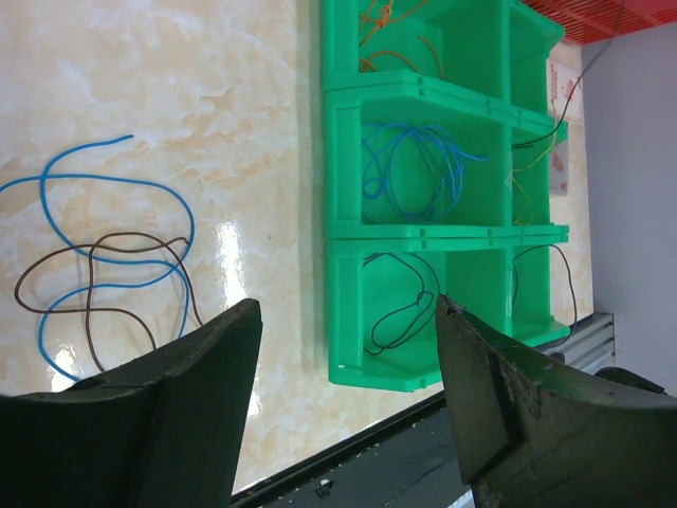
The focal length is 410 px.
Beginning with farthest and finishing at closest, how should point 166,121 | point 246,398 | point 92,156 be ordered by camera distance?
point 166,121 > point 92,156 > point 246,398

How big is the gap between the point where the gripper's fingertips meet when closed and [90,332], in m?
0.199

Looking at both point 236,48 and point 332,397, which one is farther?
point 332,397

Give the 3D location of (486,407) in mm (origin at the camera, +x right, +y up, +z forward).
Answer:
(32, -35, 93)

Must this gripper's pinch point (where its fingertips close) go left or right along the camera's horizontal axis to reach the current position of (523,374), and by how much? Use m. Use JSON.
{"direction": "right", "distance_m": 0.034}

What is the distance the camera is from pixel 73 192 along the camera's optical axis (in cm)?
25.4

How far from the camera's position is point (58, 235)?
0.250 metres

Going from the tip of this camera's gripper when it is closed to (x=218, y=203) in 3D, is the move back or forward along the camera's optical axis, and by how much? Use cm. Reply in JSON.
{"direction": "forward", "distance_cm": 16.2}

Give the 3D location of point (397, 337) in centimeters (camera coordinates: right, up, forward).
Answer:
(5.4, -8.4, 42.0)

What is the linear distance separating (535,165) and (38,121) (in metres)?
0.520

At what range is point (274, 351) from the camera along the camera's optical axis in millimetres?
341

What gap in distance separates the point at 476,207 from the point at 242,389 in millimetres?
349

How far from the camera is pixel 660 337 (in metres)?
0.707

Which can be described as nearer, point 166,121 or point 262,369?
point 166,121

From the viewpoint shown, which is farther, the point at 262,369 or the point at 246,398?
the point at 262,369

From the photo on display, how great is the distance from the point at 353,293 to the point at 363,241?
43 millimetres

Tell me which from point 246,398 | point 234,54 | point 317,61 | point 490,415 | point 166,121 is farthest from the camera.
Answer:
point 317,61

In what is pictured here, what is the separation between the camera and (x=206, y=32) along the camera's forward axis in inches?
11.96

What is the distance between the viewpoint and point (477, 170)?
41.4cm

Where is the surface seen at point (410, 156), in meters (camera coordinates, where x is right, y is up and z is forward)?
(0.069, 0.102, 0.428)

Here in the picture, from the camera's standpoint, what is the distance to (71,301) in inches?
10.01

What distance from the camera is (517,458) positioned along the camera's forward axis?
0.250 feet

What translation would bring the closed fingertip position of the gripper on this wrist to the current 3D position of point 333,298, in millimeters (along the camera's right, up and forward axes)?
(-9, -17, 191)

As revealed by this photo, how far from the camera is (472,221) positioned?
16.68 inches

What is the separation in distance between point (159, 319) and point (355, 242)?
15.5cm

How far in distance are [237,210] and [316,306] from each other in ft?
0.359

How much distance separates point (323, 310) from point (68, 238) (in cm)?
20.1
